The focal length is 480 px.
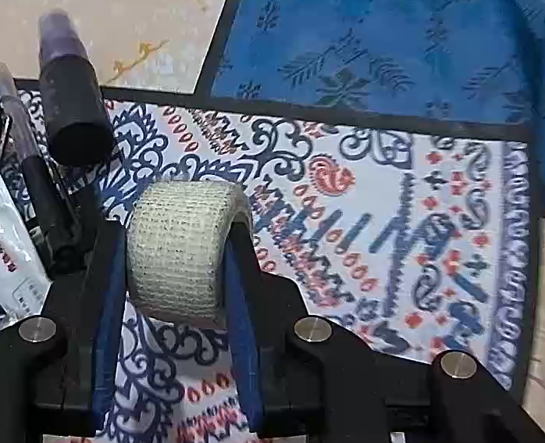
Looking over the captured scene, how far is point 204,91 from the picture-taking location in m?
0.182

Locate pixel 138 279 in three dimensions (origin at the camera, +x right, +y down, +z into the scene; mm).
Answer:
(-32, 15, 116)

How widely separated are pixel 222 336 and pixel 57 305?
0.234ft

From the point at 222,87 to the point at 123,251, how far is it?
0.096 meters

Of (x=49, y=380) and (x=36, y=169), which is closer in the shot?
(x=49, y=380)

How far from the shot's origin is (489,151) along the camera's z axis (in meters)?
0.156

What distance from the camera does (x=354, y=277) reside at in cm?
14.9

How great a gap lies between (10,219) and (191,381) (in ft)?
0.259

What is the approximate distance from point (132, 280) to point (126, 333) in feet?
0.140

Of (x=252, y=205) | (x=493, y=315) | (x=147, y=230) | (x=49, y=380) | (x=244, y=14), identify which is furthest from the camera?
(x=244, y=14)

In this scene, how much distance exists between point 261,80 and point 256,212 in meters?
0.054

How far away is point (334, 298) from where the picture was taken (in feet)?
0.485

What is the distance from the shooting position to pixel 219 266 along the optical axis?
4.50 inches

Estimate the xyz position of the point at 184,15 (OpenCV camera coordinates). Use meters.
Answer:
(-0.038, -0.091, 0.198)

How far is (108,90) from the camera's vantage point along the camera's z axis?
0.189m

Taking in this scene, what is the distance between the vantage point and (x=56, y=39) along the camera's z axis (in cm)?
17.8

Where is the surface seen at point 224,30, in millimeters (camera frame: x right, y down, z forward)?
(-19, -80, 192)

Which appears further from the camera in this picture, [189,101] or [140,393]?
[189,101]

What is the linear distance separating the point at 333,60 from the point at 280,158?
4.6 centimetres

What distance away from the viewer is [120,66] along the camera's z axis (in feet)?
0.633

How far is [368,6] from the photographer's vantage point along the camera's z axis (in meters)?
0.187

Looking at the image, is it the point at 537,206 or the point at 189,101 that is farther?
the point at 189,101

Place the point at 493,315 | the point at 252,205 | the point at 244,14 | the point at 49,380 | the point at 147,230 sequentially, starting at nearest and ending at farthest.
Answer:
the point at 49,380
the point at 147,230
the point at 493,315
the point at 252,205
the point at 244,14
